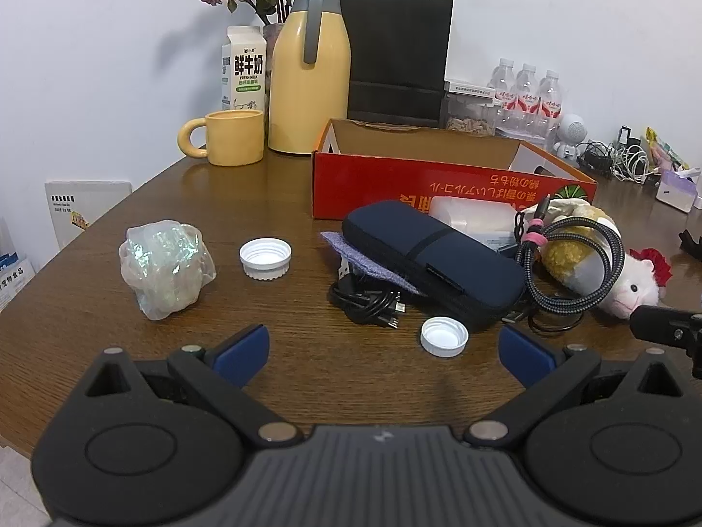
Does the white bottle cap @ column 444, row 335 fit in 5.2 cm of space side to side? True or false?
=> true
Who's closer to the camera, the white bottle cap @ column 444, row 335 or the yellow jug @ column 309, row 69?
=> The white bottle cap, by the look of it.
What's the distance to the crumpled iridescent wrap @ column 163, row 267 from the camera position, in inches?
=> Depth: 7.4 in.
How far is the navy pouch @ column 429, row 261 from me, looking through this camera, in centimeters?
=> It's about 23.7 cm away.
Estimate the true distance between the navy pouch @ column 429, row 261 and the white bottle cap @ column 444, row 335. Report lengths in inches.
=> Around 2.0 in, point to point.
